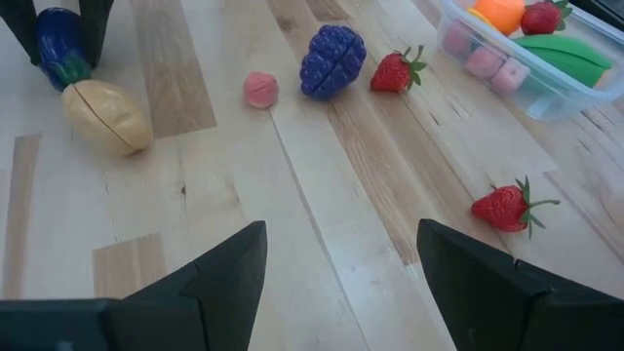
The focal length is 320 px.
Would a robot be mistaken if it reported that the tan potato appears right of the red strawberry located at (544, 15) in the camera image?
A. yes
B. no
Answer: A.
If the photo were flipped horizontally, which side would the tan potato be on, left or right?
A. right
B. left
Answer: A.
Which border of the image, right or left, is nearer to the red strawberry located at (544, 15)?
A. right
B. left
Answer: A.
If depth is the z coordinate along the optical axis, pointing away from the lens, is the depth of the tan potato higher than that of the red strawberry located at (544, 15)?
A. yes
B. no
Answer: B.
